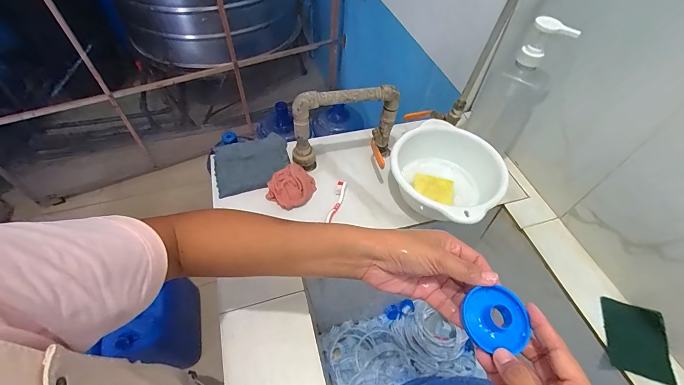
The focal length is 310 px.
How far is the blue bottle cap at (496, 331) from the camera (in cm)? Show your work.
Edges: (461, 319), (530, 319)
Real span ≈ 5.8 cm
Span in the image = 530 - 461 = 69 px
Depth = focal length * real span / span in the image = 310 * 5.8 / 69 = 26.1 cm
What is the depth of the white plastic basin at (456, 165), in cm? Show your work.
Edges: (391, 171), (508, 172)
Real span ≈ 21.8 cm
Span in the image = sqrt((508 - 391)^2 + (172 - 171)^2) = 117 px
Depth = focal length * real span / span in the image = 310 * 21.8 / 117 = 57.8 cm
